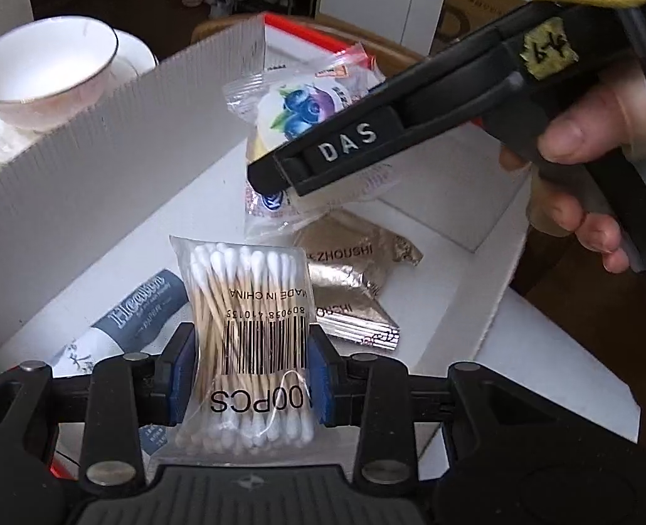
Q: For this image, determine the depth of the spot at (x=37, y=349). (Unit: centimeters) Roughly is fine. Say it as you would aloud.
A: twenty-four centimetres
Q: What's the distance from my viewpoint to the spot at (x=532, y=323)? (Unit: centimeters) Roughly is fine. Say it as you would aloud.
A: thirty-one centimetres
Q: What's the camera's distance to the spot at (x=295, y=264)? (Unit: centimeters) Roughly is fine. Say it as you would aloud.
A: seventeen centimetres
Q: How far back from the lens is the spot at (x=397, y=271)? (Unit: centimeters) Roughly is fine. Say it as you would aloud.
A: thirty-two centimetres
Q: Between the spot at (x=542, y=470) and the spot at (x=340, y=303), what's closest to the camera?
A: the spot at (x=542, y=470)
